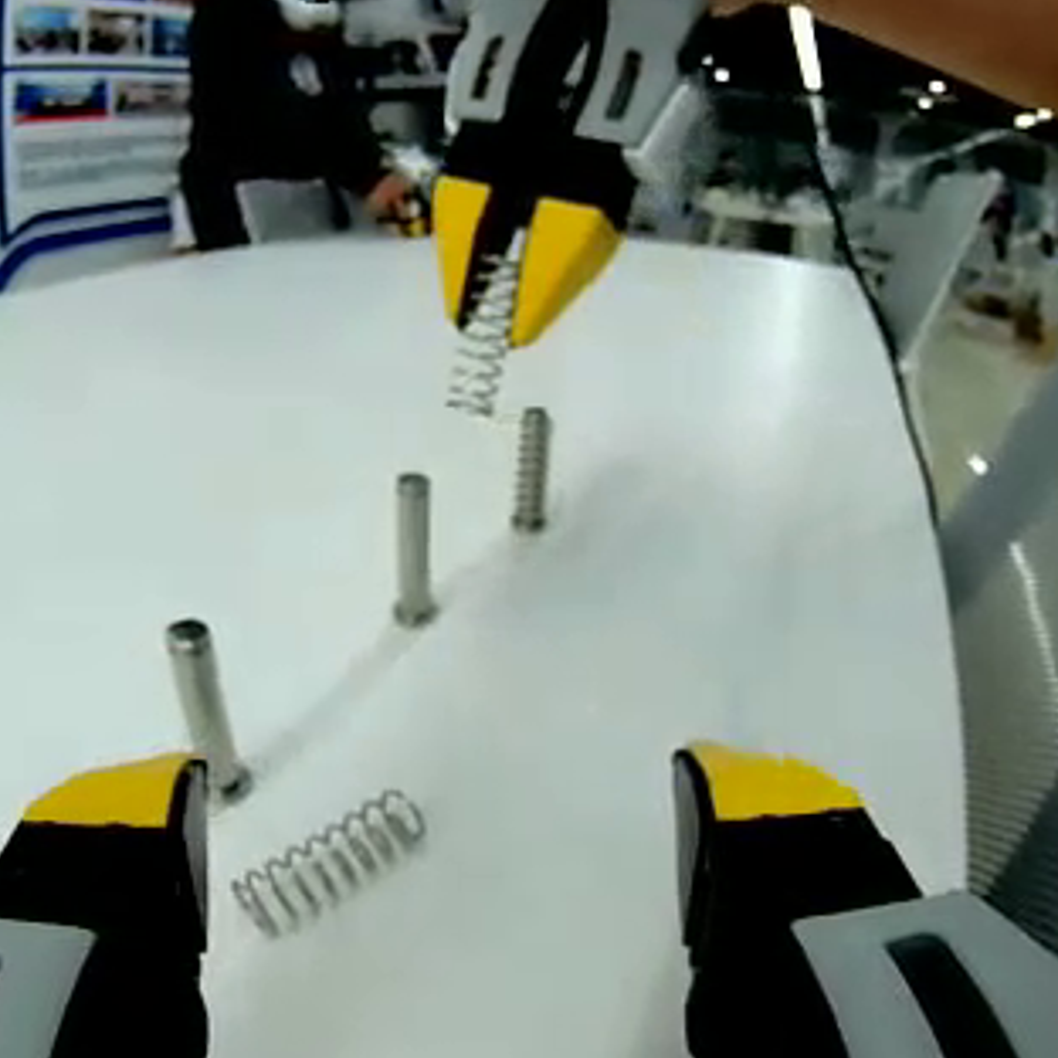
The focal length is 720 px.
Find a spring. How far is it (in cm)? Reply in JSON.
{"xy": [483, 354], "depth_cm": 22.4}
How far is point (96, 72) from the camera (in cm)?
209.3
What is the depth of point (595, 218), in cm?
20.2
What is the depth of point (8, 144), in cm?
190.1
